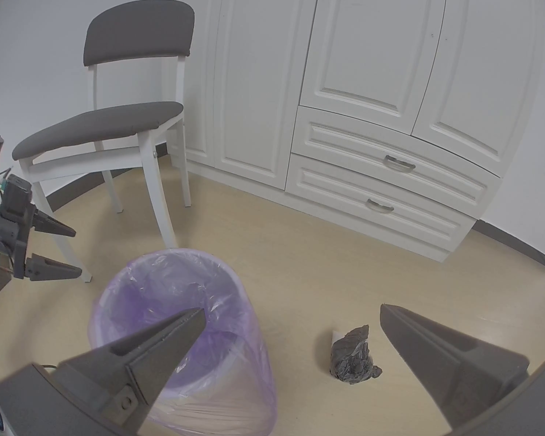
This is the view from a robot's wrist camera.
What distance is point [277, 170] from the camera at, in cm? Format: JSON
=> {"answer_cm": 79.9}
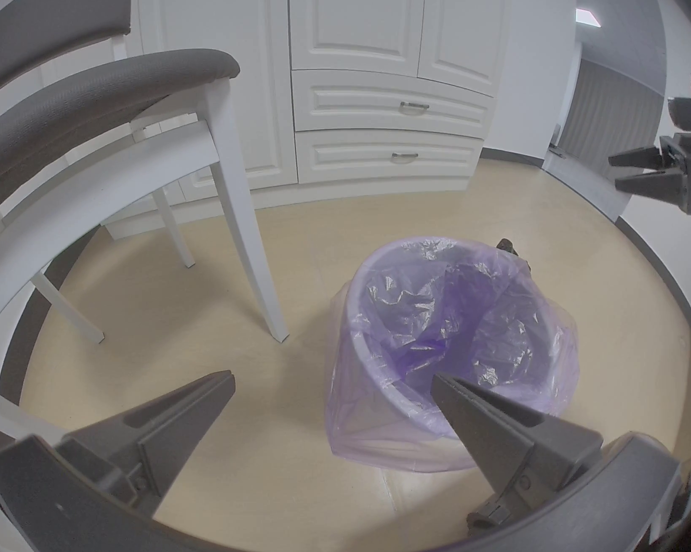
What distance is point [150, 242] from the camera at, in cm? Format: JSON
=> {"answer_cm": 59.4}
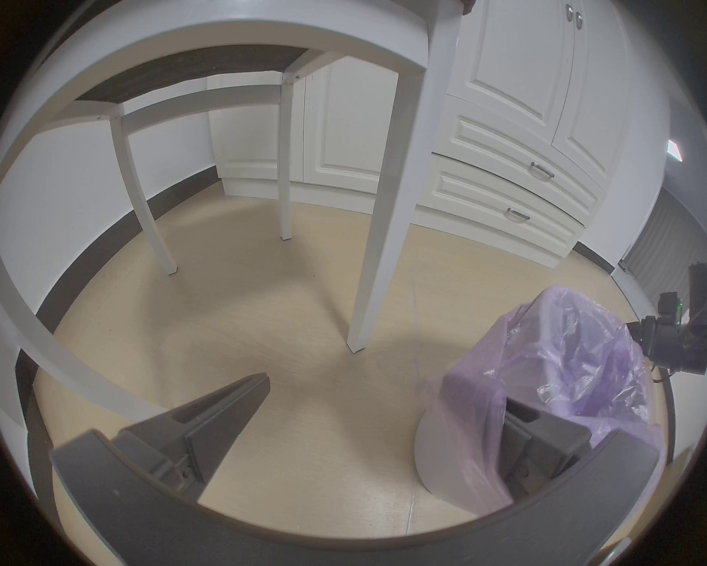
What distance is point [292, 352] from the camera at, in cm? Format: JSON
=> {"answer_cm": 30.0}
